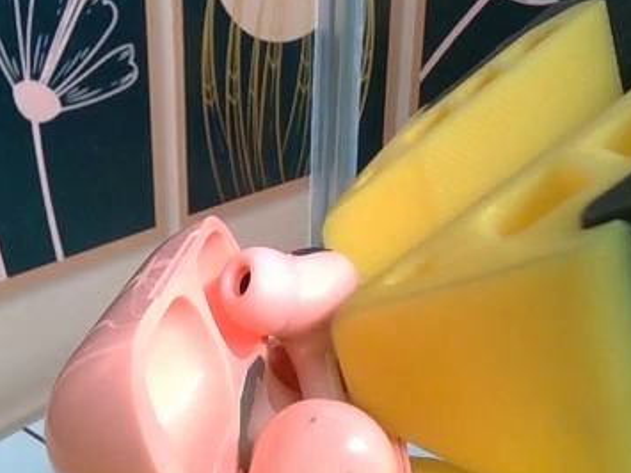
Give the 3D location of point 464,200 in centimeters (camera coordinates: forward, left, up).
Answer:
(12.2, -2.6, 0.6)

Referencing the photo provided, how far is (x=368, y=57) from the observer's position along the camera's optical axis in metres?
0.823

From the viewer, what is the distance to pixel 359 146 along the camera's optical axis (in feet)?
2.830

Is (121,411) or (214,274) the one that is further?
(214,274)

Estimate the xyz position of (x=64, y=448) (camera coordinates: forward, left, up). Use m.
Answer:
(0.062, 0.022, -0.019)

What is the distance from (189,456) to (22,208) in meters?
0.533

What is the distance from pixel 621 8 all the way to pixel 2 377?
56.2 centimetres

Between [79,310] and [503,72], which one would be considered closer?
[503,72]

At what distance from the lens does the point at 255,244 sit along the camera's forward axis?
2.639 feet

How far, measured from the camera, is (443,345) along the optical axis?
73 millimetres

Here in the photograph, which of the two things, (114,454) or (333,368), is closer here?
(114,454)

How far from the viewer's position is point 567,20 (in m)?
0.122

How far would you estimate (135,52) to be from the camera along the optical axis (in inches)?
23.88

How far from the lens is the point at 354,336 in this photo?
0.082m

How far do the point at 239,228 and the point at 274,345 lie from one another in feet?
2.273

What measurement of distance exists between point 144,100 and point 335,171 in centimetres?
30.0

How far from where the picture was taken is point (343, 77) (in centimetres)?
82.7

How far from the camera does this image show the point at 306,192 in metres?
0.868

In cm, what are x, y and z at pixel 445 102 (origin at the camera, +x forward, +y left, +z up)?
(13.6, -2.5, 2.6)

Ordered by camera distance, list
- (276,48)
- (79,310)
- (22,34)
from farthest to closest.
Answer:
(276,48) → (79,310) → (22,34)

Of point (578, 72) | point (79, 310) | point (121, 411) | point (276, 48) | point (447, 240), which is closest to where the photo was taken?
point (121, 411)

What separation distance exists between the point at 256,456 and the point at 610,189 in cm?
4.3

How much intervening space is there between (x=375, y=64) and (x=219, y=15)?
0.215 m
